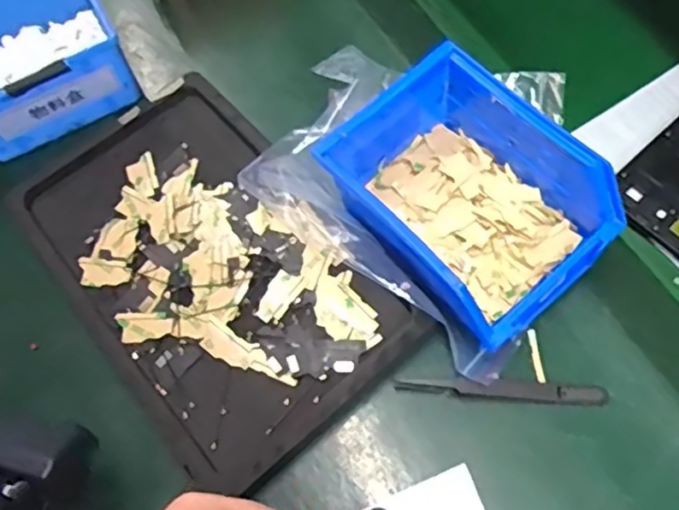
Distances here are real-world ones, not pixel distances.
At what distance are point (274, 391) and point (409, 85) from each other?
19.0cm

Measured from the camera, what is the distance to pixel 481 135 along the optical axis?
0.407 m

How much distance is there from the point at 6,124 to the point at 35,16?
6.33 inches

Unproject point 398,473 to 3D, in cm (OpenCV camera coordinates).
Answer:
(3.2, 11.8, 34.6)

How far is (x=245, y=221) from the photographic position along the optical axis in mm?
405

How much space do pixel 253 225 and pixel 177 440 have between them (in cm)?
13.5

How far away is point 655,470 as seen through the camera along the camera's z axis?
33.4 cm

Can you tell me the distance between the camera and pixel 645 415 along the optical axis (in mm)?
347

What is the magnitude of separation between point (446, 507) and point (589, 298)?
0.490 ft

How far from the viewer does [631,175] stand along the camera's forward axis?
0.421 metres

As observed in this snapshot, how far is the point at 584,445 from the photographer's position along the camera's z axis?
34.3 cm

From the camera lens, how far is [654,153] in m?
0.430

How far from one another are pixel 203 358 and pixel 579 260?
0.220m

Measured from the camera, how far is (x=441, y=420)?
0.356 metres

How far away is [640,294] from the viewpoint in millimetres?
383

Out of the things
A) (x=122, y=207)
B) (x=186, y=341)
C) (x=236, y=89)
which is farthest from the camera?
(x=236, y=89)

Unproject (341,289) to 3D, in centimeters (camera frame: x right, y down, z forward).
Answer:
(0.1, 2.1, 38.2)

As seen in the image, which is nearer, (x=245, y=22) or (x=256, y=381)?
(x=256, y=381)

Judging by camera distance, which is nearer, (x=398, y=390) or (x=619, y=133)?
(x=398, y=390)

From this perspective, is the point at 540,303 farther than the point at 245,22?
No

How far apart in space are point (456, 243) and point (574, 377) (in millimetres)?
100

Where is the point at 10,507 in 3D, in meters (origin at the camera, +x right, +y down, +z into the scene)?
(-0.144, 0.111, 0.282)

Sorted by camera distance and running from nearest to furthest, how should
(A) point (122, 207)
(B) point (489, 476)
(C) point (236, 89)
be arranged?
(B) point (489, 476) → (A) point (122, 207) → (C) point (236, 89)
